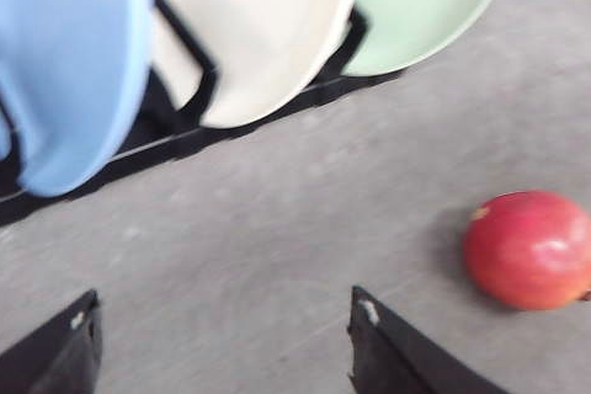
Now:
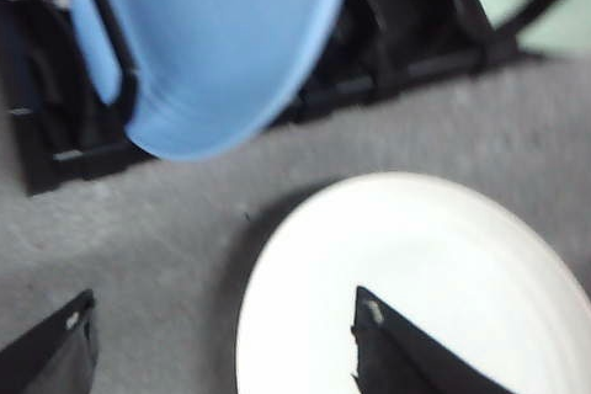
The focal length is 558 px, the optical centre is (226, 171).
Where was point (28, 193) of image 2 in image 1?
out of view
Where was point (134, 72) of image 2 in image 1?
[18, 128]
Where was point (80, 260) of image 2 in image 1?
out of view
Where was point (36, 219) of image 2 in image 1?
out of view
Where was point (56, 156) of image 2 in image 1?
out of view
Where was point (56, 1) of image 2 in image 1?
out of view
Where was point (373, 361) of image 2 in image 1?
on the gripper
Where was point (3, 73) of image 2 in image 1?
out of view
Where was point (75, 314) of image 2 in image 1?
on the gripper
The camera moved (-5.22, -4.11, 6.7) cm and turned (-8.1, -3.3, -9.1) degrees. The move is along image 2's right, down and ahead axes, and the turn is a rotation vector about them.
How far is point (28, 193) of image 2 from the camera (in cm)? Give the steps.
Match in image 1: out of view, so can't triangulate
Depth ≈ 28.8 cm
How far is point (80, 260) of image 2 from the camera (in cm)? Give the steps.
Match in image 1: out of view, so can't triangulate
Depth ≈ 28.0 cm
